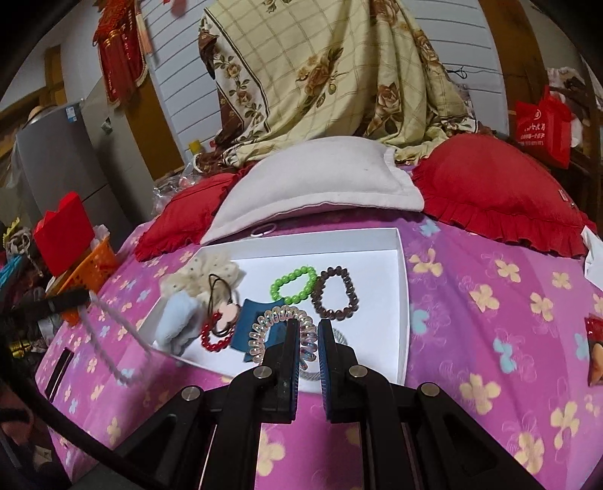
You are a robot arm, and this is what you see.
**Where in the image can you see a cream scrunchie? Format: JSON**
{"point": [203, 276]}

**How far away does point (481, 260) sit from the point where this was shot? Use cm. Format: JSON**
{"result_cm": 22.7}

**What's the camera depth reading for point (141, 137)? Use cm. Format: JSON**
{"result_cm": 103.3}

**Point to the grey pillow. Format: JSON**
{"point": [320, 181]}

